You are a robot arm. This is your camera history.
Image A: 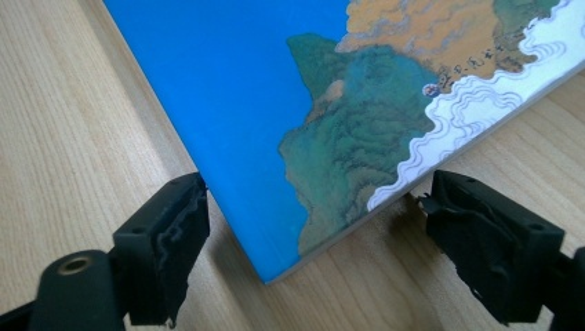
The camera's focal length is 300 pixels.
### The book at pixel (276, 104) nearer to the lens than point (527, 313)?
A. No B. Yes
A

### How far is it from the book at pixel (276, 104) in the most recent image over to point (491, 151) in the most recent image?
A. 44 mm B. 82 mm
B

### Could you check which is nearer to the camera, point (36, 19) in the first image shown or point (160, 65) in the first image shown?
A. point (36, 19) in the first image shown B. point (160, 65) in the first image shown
B

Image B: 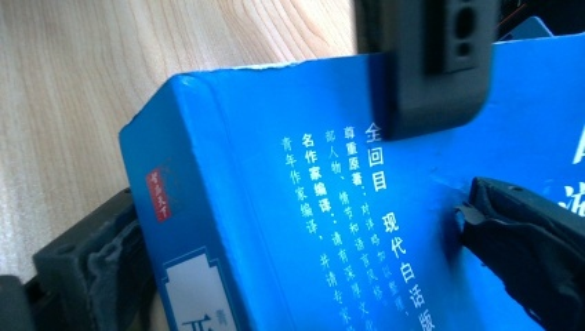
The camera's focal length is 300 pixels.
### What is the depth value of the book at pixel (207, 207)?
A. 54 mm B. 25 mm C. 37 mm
A

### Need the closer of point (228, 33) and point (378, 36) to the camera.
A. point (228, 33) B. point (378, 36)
B

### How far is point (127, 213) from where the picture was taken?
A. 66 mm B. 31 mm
A

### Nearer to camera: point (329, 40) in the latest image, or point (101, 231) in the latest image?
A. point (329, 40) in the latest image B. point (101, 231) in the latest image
B

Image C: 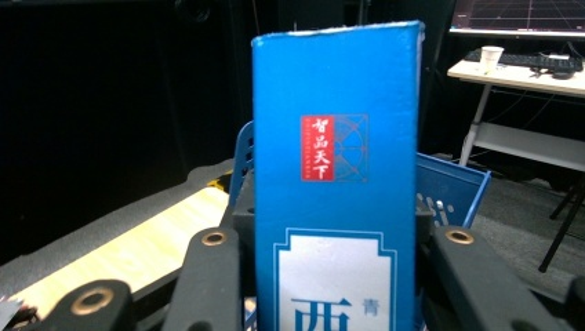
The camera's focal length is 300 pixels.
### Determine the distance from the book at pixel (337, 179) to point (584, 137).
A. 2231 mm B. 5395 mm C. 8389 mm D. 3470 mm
A

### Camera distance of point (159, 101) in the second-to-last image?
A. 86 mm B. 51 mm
B

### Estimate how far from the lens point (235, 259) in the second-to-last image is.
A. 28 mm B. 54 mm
B

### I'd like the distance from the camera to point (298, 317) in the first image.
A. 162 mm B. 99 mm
B

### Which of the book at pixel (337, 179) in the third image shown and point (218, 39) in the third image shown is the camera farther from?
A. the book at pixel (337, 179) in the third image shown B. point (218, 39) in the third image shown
B

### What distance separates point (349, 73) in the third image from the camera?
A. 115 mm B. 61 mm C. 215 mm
B

